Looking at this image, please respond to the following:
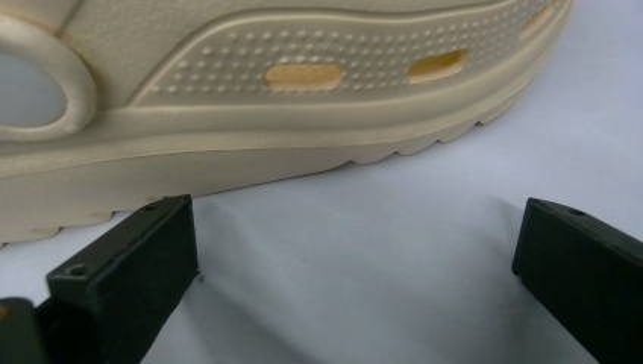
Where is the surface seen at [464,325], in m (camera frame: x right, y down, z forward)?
(0.042, 0.042, 0.097)

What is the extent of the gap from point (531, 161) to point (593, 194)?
0.022 m

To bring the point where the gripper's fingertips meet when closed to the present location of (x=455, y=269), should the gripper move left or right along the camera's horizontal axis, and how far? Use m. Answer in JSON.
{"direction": "right", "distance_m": 0.034}

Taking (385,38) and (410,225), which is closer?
(385,38)

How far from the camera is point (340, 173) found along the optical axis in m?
0.120

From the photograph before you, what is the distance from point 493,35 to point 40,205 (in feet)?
0.462

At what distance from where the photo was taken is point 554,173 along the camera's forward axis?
0.118m

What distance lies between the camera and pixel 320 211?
0.114 metres

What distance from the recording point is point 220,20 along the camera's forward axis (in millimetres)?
69

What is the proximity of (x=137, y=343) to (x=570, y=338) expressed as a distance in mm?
103

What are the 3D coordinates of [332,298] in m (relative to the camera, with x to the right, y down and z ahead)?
(0.004, 0.036, 0.101)

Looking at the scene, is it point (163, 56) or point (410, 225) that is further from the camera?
point (410, 225)

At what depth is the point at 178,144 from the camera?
3.56 inches

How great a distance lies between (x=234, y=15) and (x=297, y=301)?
7.9cm

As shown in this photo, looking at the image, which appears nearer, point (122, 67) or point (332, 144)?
point (122, 67)

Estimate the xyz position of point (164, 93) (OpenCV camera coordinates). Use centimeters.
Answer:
(-3.7, -2.1, 7.7)

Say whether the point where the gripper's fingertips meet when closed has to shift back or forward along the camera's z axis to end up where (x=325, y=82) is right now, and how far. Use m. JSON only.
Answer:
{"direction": "back", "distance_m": 0.024}

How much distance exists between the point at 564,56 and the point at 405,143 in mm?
94

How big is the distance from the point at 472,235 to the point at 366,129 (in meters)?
0.050

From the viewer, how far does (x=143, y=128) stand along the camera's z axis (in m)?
0.083

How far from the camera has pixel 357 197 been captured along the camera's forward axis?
116 millimetres

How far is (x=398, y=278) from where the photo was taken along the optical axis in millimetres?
103

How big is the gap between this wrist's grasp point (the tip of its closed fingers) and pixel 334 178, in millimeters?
11

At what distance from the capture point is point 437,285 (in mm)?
102

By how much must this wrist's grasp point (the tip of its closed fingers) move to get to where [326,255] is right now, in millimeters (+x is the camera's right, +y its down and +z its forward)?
(-7, 17, -6)
